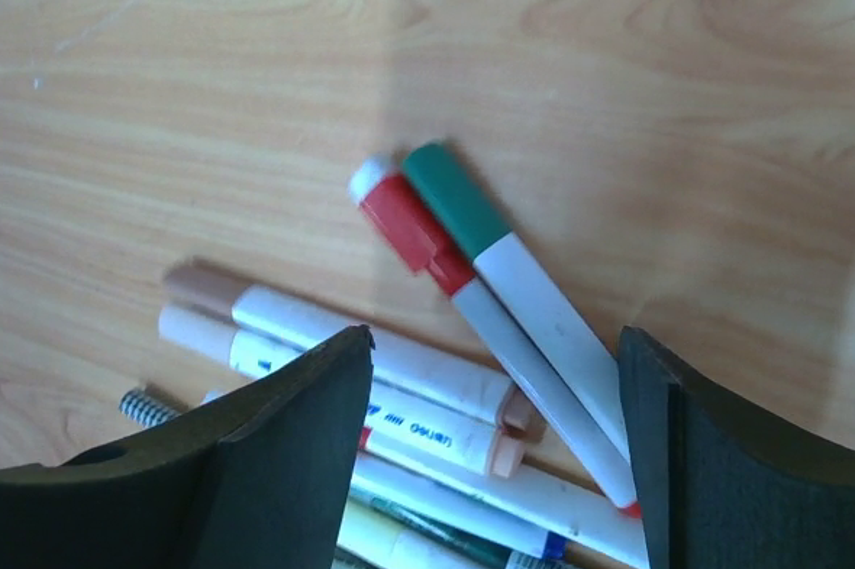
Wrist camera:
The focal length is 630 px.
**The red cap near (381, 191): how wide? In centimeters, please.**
1.3 centimeters

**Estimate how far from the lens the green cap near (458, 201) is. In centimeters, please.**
15.2 centimeters

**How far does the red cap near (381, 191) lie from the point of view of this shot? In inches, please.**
6.2 inches

